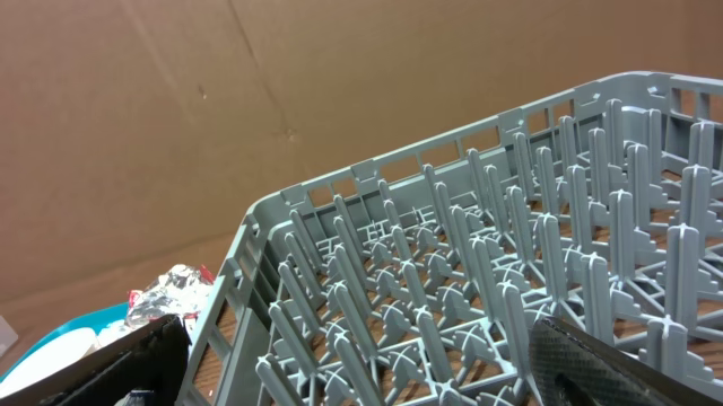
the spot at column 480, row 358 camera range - 10 inches.
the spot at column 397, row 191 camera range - 18 inches.
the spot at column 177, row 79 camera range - 22 inches.
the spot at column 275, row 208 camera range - 18 inches.
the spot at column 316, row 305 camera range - 15 inches.
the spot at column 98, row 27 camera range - 21 inches.
